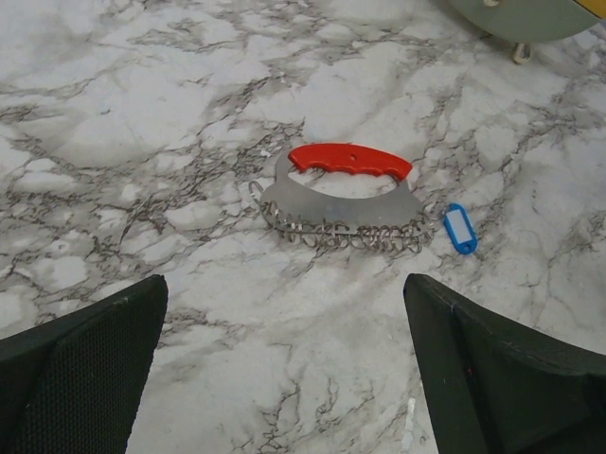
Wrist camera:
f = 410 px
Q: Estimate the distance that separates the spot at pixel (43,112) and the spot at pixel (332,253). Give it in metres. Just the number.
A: 0.240
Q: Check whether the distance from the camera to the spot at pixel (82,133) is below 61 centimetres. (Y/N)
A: Y.
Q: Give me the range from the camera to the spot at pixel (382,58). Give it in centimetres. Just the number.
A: 44.5
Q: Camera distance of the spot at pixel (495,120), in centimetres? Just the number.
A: 46.1
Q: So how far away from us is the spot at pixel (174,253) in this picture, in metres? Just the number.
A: 0.288
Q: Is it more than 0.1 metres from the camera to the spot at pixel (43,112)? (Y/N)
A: Y.
